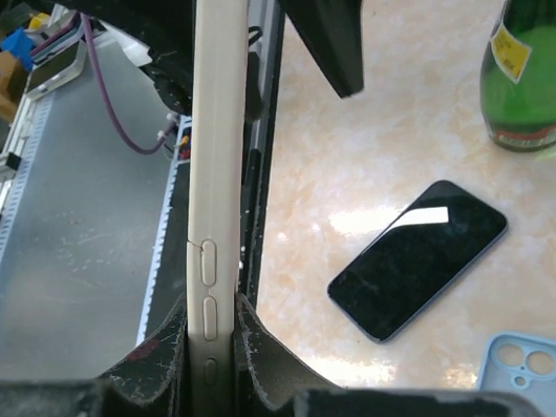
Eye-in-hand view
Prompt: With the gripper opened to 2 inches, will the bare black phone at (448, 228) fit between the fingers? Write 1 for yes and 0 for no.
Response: 0

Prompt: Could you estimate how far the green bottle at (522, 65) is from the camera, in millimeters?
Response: I'd estimate 262 millimeters.

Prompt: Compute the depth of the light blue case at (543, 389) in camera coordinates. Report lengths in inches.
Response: It's 11.0 inches away.

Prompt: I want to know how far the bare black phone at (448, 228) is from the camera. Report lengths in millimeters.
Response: 344 millimeters, roughly.

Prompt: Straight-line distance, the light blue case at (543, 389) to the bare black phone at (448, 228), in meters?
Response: Straight line: 0.134 meters.

